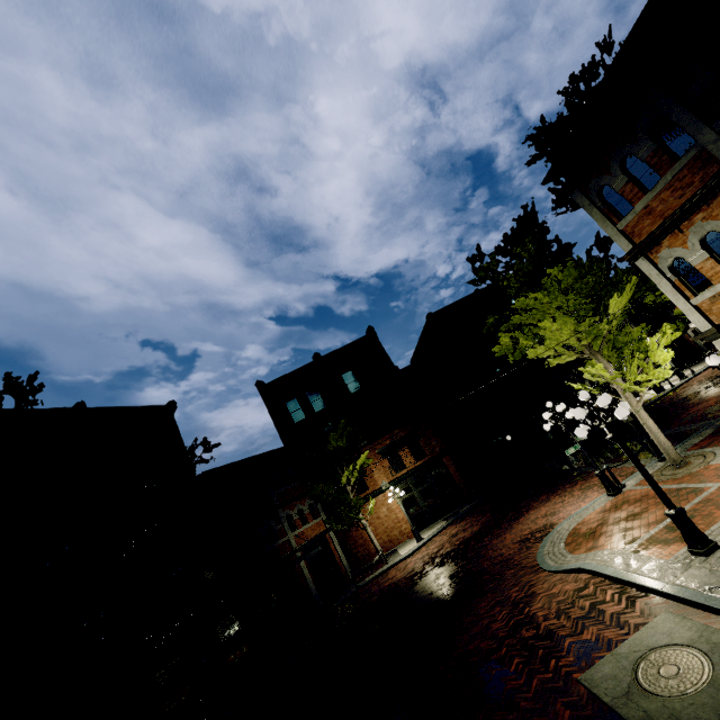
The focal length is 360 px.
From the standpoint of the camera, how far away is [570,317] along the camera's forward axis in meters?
11.9

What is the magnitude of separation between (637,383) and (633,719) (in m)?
31.4

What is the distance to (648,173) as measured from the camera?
933 centimetres

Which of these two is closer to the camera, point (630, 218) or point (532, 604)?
point (532, 604)

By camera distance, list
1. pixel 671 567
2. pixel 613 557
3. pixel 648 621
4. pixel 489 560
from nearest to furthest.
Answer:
pixel 648 621 < pixel 671 567 < pixel 613 557 < pixel 489 560

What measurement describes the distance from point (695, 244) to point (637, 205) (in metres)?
1.73

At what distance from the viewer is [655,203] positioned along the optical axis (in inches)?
368

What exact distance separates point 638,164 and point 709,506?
28.6 feet

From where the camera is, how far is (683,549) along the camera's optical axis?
7.52 m

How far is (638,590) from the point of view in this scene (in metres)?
7.34

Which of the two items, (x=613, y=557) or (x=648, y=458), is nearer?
(x=613, y=557)

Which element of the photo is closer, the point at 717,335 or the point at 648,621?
the point at 648,621

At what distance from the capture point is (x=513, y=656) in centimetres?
751

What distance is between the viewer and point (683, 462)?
37.7ft

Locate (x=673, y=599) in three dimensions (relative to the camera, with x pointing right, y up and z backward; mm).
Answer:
(5657, -4316, -6500)

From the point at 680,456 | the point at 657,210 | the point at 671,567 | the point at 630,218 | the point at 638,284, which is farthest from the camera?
the point at 638,284

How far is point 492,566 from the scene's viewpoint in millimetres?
12844

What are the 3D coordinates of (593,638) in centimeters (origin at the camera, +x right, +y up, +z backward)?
(437, -521, -674)

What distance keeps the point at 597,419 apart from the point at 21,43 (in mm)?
120231

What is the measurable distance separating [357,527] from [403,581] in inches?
270

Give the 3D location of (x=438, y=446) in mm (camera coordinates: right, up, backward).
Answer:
(5929, -6526, -27297)

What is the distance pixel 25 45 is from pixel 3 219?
3650cm

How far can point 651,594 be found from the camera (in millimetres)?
7004
